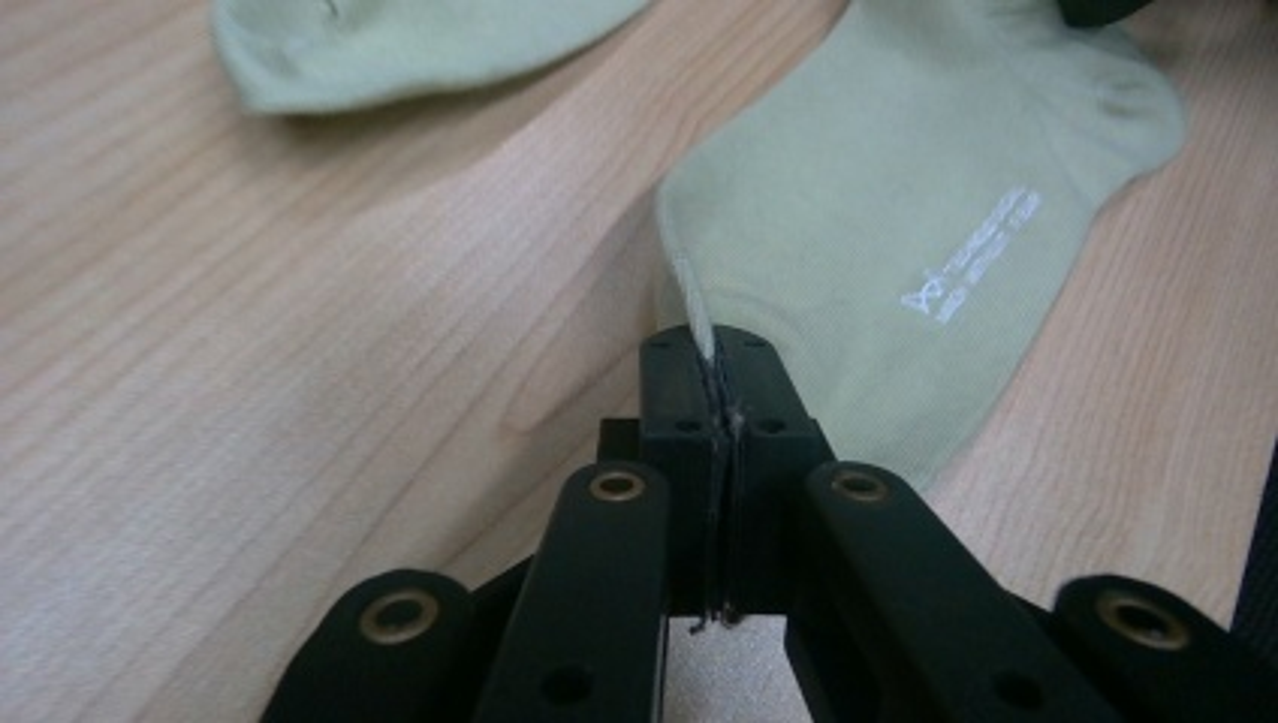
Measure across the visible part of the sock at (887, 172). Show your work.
Physical size: about 7.6 cm
Edges: (776, 89), (1053, 298)
Size in the image = sqrt((1053 - 776)^2 + (298 - 89)^2) = 347 px
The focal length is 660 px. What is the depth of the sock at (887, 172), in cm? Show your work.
Depth = focal length * physical size / size in the image = 660 * 7.6 / 347 = 14.5 cm
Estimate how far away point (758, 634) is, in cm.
10.3
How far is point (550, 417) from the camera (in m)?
0.11
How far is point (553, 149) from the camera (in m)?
0.14
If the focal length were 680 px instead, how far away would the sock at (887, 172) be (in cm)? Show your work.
Depth = focal length * physical size / size in the image = 680 * 7.6 / 347 = 14.9 cm
